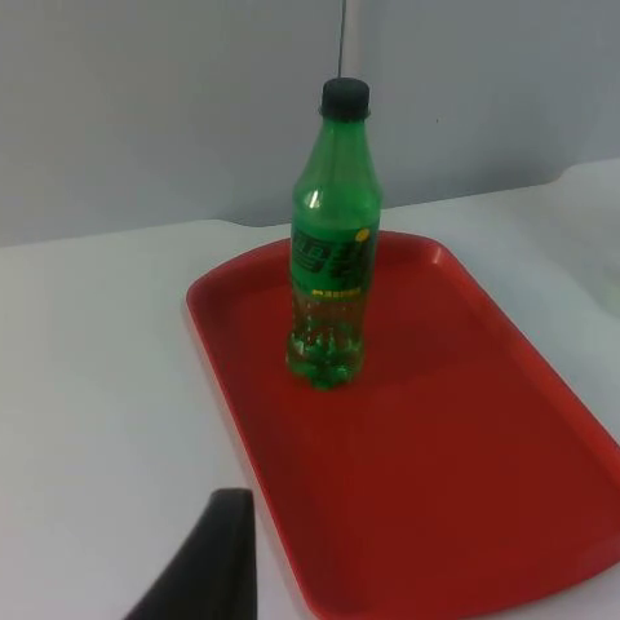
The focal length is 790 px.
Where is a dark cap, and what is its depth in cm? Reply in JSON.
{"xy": [344, 96], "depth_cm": 47.8}
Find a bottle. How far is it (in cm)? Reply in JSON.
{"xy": [336, 220], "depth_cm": 51.8}
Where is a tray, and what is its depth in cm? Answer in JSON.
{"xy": [450, 485], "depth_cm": 55.4}
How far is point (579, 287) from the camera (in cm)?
73.2
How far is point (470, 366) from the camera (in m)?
0.645
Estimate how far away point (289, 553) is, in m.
0.495
